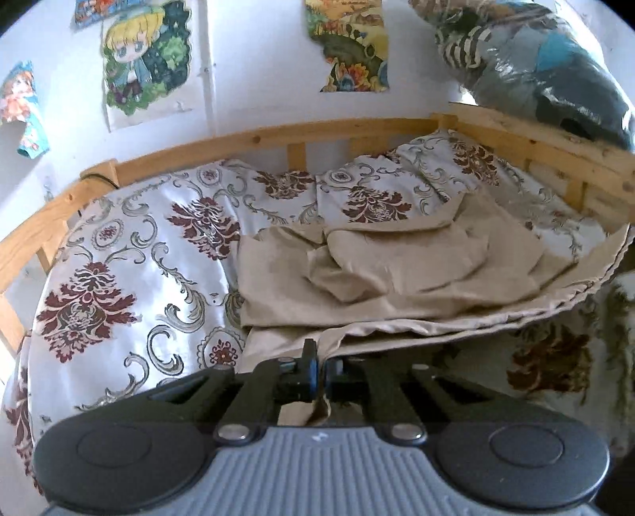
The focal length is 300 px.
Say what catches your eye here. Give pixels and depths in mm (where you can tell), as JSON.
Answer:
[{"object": "large beige garment", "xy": [397, 274]}, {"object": "wooden bed rail", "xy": [258, 139], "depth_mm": 709}, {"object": "floral bedspread", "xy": [131, 254], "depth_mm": 411}]

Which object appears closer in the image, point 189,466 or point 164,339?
point 189,466

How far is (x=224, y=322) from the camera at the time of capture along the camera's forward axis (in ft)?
1.271

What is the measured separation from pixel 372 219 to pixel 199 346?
16.86 inches

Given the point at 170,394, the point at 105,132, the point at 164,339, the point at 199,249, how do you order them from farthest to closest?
1. the point at 105,132
2. the point at 199,249
3. the point at 164,339
4. the point at 170,394

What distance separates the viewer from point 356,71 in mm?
743

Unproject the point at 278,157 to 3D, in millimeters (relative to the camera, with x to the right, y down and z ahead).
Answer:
(-115, -327, 762)

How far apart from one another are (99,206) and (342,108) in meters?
0.718

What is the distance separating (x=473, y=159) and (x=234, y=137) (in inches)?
25.51

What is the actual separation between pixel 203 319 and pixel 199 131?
575 mm

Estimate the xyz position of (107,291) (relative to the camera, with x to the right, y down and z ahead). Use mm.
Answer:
(-301, 22, 337)

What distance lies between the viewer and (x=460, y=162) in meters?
0.683

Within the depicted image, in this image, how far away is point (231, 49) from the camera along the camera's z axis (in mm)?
596

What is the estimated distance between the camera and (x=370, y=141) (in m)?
0.814

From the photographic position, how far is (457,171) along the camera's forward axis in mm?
671

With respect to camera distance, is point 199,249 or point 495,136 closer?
point 199,249

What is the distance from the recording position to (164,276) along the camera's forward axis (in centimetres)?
40.9

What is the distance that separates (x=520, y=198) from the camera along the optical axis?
0.617 meters
